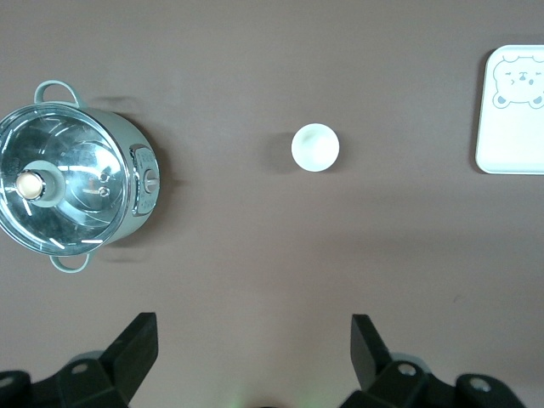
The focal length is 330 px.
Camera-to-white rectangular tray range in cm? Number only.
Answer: 58.5
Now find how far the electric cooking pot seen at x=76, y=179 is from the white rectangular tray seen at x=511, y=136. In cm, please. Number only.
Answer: 78.4
